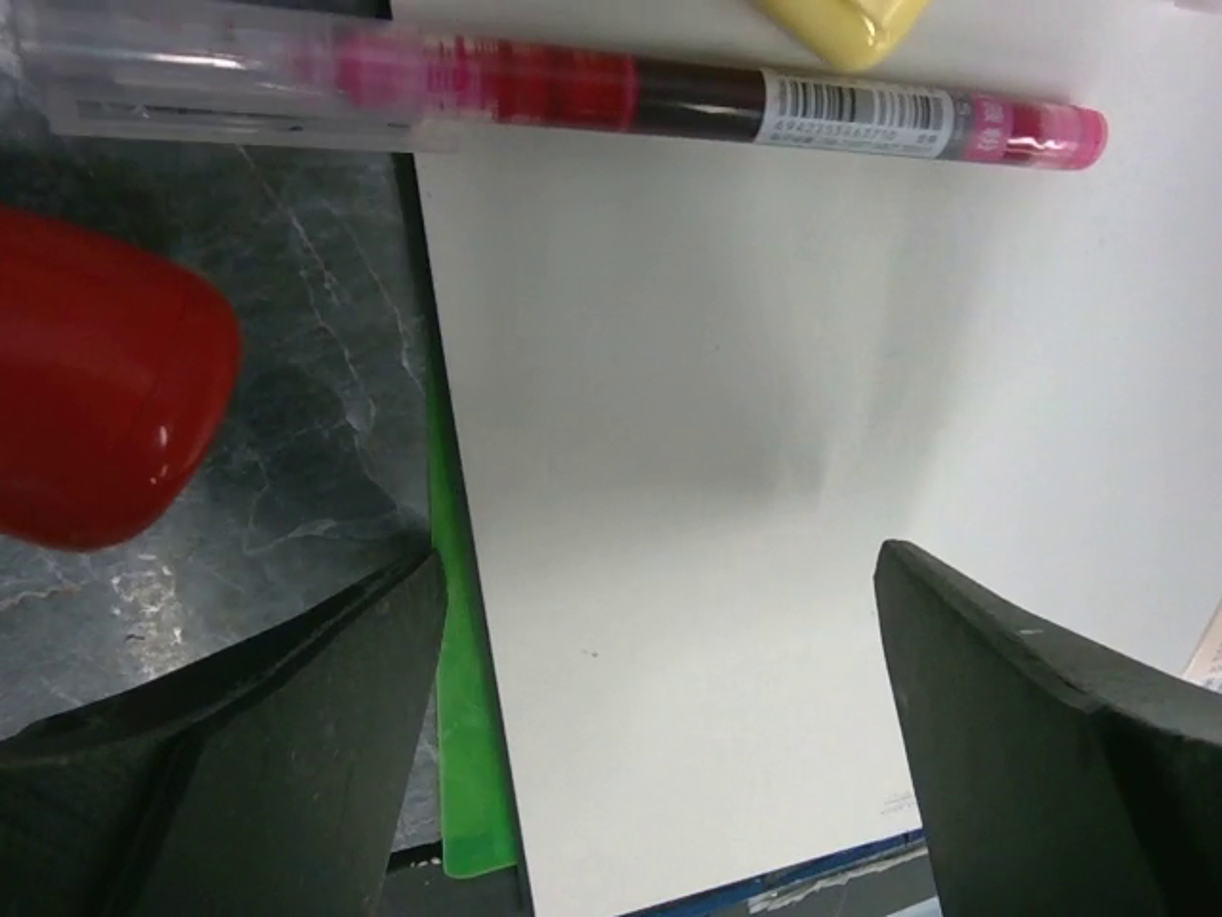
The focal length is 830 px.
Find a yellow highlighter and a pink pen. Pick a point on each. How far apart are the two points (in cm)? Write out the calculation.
Yellow highlighter: pixel (860, 42), depth ≈ 10.4 cm
Pink pen: pixel (191, 71), depth ≈ 8.7 cm
Offset in the image plane ≈ 7.6 cm
Depth offset = 10.4 − 8.7 = 1.7 cm
Total distance = √(offset in the image plane² + depth offset²) = √(7.6² + 1.7²) = 7.8 cm
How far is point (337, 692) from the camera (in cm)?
10.0
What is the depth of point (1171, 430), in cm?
17.7
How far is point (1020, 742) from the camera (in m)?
0.089
